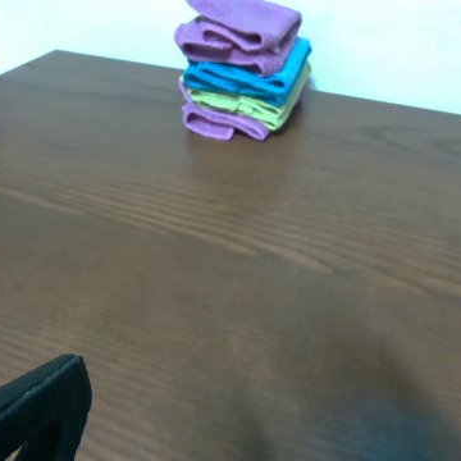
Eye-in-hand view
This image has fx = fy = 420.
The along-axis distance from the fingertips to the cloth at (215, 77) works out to 40.4 cm.
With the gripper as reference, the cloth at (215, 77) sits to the left.
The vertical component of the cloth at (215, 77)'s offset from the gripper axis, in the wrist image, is 2.3 cm up.
